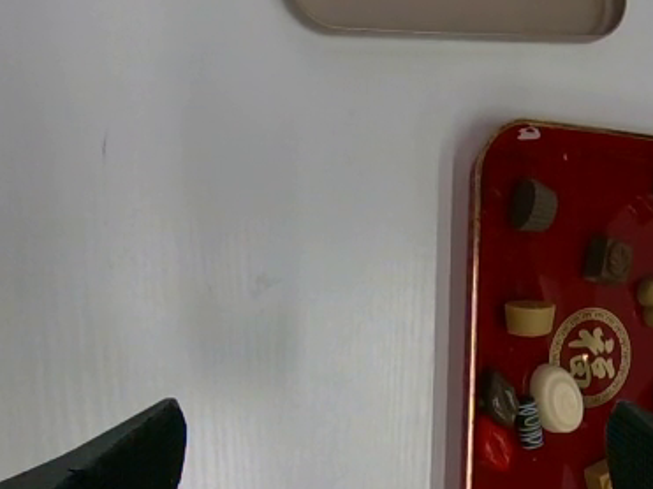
Lateral offset direction of the red tray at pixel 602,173 relative to the TCP: left or right?
Right.
Is the chocolate at pixel 609,255 left or right of the gripper, and by how much?
Right: 11.0 centimeters.
